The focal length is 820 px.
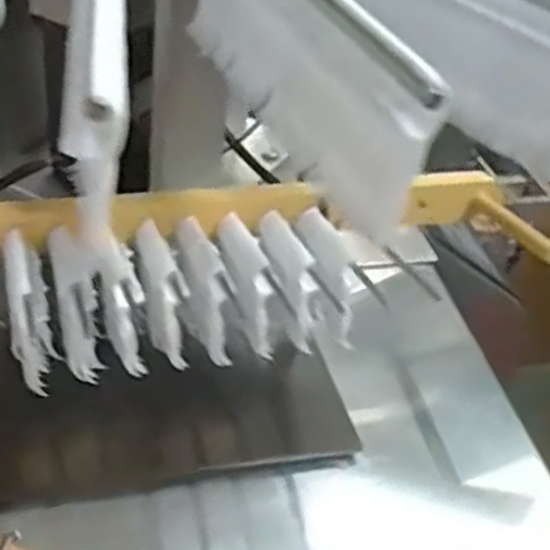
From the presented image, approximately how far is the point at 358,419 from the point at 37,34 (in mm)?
438

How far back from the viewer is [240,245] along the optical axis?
51.2 cm

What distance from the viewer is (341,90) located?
352mm

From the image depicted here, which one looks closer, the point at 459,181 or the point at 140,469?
the point at 140,469

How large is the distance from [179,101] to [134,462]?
1.007 ft

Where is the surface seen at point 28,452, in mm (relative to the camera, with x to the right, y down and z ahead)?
(-163, 117, 524)

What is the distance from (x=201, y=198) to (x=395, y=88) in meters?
0.263

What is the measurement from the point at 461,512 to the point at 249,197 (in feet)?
1.578

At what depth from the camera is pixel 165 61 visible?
63.7 cm

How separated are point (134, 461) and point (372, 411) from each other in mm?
283

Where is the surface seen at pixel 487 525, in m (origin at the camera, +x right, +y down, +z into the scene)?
(0.220, 0.263, 0.872)

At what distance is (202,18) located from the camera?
1.511 ft

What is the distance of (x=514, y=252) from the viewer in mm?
1182

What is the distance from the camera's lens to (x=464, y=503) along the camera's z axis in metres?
0.873

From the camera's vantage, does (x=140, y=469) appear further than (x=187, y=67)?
No

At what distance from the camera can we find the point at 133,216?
55.5 centimetres

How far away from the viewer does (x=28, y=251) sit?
51.1 cm

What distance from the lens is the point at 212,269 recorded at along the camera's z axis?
0.483m

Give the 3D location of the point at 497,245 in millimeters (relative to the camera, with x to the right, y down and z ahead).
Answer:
(296, -37, 1155)

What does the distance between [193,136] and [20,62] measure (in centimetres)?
16.6
